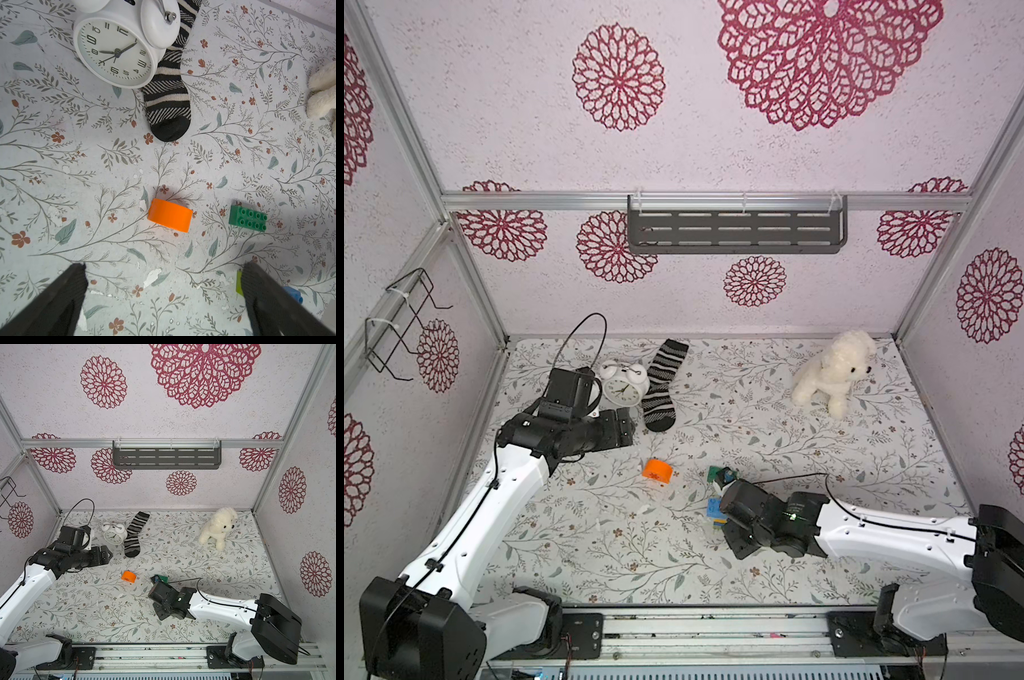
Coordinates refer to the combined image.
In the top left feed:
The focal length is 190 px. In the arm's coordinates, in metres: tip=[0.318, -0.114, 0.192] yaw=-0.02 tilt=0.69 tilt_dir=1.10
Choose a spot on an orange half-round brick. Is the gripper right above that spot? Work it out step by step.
Orange half-round brick: pixel (170, 215)
Spot straight below the gripper: (124, 222)
Error right in the picture ~ 0.058 m
Error up in the picture ~ 0.011 m
Picture right, in the arm's axes = (cos(yaw), sin(yaw)) = (cos(-0.02), sin(-0.02)) = (1.000, -0.020)
Picture up, in the arm's axes = (-sin(yaw), cos(yaw)) = (0.020, 1.000)
Move = error right * picture right + error up * picture up = 0.058 * (1.000, -0.020) + 0.011 * (0.020, 1.000) = (0.058, 0.010) m
Target = tip + move = (0.318, -0.114) + (0.058, 0.010) = (0.376, -0.104) m
Length of the move = sqrt(0.058**2 + 0.010**2) = 0.059 m
Lined up (within 0.02 m)? 0.059 >= 0.02, so no
